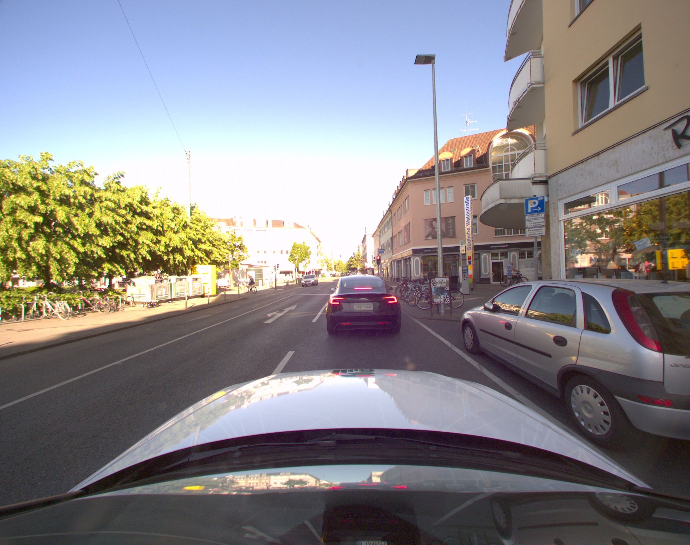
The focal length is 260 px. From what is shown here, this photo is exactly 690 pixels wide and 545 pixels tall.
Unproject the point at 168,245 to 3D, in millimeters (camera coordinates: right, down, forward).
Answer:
(-11441, -1593, 16245)

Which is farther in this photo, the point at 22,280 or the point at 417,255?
the point at 417,255

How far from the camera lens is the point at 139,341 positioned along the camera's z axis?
6.54 meters

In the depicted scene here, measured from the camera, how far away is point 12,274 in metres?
9.82

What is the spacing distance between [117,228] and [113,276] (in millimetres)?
2425

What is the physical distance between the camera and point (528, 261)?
23.8 metres

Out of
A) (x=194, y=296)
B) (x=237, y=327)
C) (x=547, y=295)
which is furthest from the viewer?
(x=194, y=296)

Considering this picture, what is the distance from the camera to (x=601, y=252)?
7.42 m

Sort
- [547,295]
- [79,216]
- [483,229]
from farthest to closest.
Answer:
[483,229] > [79,216] > [547,295]

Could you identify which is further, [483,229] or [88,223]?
[483,229]

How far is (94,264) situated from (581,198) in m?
21.1

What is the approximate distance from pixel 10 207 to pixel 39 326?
14.7 ft

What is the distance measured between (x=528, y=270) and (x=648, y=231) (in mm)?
13328

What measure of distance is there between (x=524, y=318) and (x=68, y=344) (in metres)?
10.4

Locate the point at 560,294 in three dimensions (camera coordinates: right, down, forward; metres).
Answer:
(2.34, 0.26, 2.87)

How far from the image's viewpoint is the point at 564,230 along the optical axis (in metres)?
8.04

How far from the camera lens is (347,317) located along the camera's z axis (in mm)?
5903

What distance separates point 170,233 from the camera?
1629 centimetres

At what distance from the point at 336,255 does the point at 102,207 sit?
52.8 meters

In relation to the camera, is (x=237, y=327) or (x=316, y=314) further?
(x=316, y=314)

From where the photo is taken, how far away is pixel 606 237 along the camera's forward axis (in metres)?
8.20

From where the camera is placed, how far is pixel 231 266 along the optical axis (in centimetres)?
3415

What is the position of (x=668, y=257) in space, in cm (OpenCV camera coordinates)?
(688, -28, 557)
